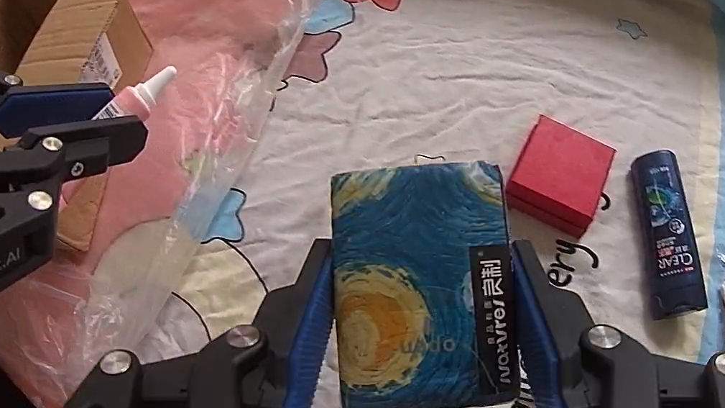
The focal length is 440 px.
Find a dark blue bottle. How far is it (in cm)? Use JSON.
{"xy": [666, 235], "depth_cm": 29.1}
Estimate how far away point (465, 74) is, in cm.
39.8
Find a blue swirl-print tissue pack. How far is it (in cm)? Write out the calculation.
Pixel: (417, 289)
Endpoints: (333, 294), (510, 281)
Apparent span = sqrt((510 - 333)^2 + (294 - 281)^2) = 177 px
Physical span: about 4.2 cm
Distance = focal length * physical span / apparent span = 440 * 4.2 / 177 = 10.4 cm
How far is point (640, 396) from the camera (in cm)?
5.7
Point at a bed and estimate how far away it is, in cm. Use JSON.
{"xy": [419, 68], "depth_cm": 40.3}
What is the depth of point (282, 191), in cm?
33.6
